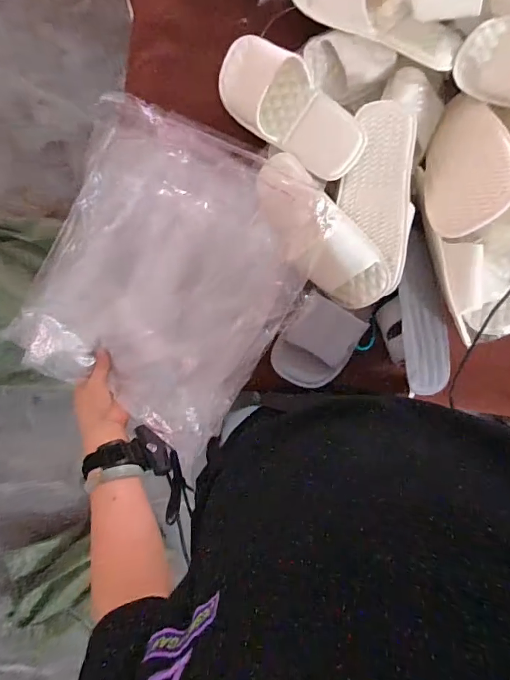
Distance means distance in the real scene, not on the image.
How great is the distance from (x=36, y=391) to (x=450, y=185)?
1.409 meters

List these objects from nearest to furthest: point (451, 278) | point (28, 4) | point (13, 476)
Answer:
point (451, 278) < point (28, 4) < point (13, 476)

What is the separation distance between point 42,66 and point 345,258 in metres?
1.359

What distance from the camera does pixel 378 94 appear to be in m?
0.593

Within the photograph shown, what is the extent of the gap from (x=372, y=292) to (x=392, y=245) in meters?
0.069

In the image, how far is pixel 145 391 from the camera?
579 mm

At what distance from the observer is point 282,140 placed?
0.591m

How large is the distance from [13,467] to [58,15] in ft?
4.998

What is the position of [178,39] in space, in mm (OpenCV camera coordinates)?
(-113, -445, 606)

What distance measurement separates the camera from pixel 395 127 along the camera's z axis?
1.731 feet

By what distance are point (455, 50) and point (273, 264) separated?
1.233ft

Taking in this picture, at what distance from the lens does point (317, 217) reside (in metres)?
0.524

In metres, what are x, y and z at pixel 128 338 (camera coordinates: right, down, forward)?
(-0.179, -0.003, 0.581)

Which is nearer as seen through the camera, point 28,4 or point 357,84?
point 357,84

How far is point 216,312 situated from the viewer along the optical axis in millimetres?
568

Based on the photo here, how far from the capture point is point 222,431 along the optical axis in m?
0.561

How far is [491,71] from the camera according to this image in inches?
20.51

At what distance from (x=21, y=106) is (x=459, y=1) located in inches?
55.53

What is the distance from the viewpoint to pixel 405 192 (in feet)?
1.790

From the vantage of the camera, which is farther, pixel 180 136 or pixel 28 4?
pixel 28 4

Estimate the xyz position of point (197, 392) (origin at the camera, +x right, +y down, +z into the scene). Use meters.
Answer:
(-0.081, 0.074, 0.570)

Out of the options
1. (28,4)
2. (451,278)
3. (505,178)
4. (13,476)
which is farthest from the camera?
(13,476)

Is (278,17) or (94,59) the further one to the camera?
(94,59)
